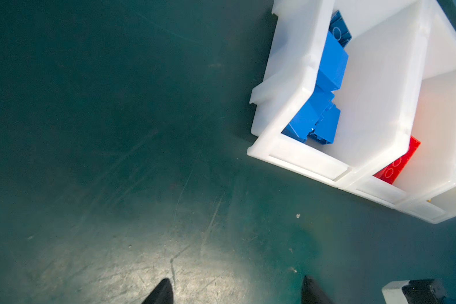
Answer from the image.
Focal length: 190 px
Is it an upward or downward move in the gripper's image to point at the blue lego at pixel (335,57)?
A. down
B. up
B
From where this photo was taken, how far away is the blue lego at pixel (335,57)?
A. 94mm
B. 50mm
C. 177mm
C
Robot, how far are your fingertips from the small red plastic lego brick at pixel (389,173)?
A. 128mm
B. 259mm
B
